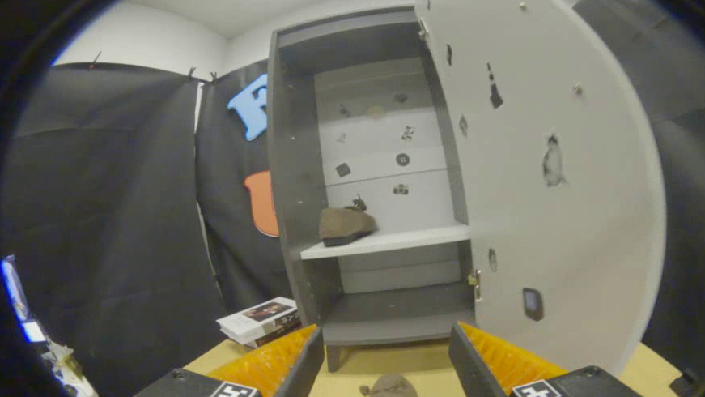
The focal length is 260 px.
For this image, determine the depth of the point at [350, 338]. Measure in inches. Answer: ~18.9 inches
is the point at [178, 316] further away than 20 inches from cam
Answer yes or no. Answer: Yes
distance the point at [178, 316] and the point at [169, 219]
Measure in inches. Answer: ~18.4 inches
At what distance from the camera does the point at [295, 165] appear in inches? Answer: ~23.2 inches
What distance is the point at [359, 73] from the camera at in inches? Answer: ~31.1 inches
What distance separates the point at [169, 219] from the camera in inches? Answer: ~37.0 inches
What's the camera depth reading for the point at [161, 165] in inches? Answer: ~37.4 inches
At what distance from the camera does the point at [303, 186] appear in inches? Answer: ~24.3 inches
